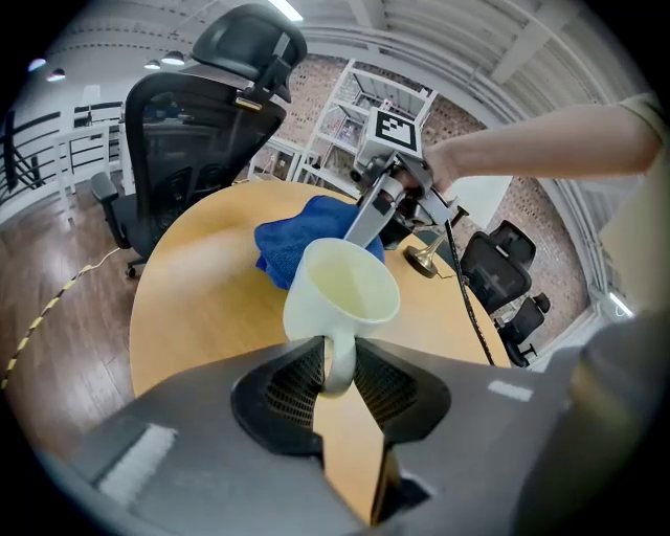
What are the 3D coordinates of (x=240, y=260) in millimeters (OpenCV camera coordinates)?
(-125, -4, 186)

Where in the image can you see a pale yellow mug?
(341,294)

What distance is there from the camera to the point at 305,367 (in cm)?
7.6

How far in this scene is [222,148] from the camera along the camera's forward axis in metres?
0.38

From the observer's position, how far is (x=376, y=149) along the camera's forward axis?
0.504 ft

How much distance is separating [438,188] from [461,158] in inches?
1.94

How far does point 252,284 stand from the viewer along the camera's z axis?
0.17 metres

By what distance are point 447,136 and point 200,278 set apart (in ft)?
8.67

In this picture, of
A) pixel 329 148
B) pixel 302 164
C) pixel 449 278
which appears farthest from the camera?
pixel 329 148

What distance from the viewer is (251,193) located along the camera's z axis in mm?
327

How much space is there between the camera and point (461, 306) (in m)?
0.42

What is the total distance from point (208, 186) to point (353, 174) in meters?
0.62

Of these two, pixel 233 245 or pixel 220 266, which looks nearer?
pixel 220 266

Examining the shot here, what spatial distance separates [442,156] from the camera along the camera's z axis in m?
0.15

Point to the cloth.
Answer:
(288, 239)

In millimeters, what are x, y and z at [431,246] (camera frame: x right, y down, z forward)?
(288, -50, 438)

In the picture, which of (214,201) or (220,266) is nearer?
(220,266)

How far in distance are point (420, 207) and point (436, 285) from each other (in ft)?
1.15

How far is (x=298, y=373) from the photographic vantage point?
70 millimetres
